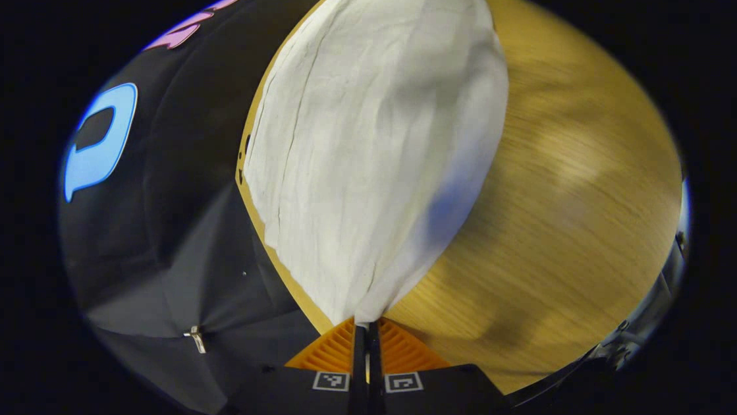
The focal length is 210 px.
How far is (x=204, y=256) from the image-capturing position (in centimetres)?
46.7

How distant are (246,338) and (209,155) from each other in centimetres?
58.6

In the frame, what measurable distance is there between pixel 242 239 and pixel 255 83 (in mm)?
536

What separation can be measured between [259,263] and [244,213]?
0.607 feet

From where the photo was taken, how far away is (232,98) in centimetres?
40.8

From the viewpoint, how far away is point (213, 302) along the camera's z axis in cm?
42.5

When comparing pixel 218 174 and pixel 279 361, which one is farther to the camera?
pixel 218 174

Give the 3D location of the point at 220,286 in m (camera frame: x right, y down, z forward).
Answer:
(-0.439, 0.254, 0.465)

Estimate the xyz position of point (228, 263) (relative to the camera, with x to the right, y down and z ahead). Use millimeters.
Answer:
(-422, 183, 512)

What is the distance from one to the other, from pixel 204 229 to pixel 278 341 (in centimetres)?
42.7

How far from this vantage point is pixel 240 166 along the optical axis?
508 mm

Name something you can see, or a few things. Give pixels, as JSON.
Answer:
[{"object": "small metal clip", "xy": [195, 338]}, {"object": "light wooden table", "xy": [564, 232]}]

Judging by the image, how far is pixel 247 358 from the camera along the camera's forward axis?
35.0 centimetres

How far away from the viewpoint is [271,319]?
49.1cm

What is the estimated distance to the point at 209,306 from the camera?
16.22 inches

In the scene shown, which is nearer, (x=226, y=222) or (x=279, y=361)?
(x=279, y=361)

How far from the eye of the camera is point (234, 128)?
1.552 feet
